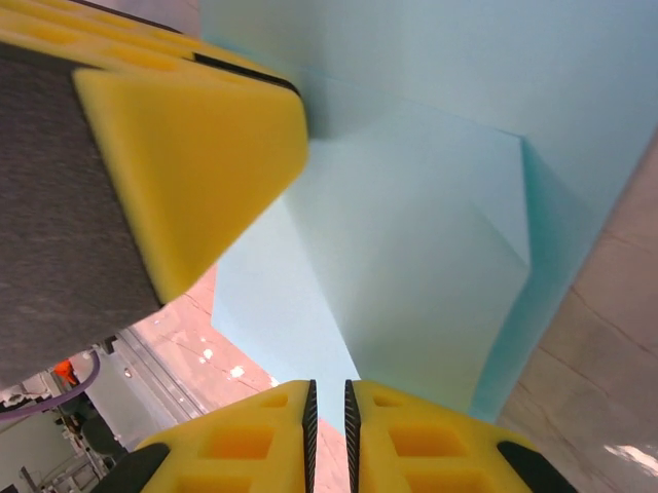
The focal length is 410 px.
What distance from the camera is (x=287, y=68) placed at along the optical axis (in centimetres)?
8.4

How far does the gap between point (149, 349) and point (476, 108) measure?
28.3 centimetres

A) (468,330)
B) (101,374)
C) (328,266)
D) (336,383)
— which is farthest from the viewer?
(101,374)

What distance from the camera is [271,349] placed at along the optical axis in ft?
0.48

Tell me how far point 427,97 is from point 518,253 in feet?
0.10

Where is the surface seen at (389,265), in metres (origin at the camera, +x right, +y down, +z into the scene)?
(0.014, 0.004, 0.087)

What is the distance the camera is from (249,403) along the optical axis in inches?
3.03

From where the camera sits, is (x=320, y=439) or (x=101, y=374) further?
(x=101, y=374)

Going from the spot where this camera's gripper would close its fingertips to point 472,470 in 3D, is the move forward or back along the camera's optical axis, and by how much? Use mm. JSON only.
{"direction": "back", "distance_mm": 37}

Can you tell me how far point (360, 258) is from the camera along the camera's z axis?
92 mm

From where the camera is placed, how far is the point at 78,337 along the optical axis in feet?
0.21

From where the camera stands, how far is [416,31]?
0.205ft

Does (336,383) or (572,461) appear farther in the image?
(336,383)

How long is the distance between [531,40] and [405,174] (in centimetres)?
2.9

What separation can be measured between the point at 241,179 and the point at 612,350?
0.211ft

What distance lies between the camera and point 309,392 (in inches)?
3.29

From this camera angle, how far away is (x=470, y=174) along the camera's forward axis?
0.07m

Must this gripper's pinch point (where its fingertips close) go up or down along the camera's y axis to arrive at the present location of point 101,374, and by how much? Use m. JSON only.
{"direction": "down", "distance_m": 0.125}

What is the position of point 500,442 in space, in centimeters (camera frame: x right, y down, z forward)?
(2.7, 3.0, 6.1)

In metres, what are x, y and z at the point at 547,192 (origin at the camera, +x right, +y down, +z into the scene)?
(0.033, -0.008, 0.059)

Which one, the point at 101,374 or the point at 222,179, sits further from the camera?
the point at 101,374

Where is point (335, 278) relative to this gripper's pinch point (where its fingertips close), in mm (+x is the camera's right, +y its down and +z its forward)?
(1, -27, 9)

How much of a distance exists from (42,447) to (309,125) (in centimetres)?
460.5

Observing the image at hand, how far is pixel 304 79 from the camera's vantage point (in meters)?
0.08

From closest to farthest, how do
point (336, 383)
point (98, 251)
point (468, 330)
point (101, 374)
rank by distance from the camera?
point (98, 251)
point (468, 330)
point (336, 383)
point (101, 374)

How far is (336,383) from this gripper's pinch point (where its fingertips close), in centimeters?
3.2
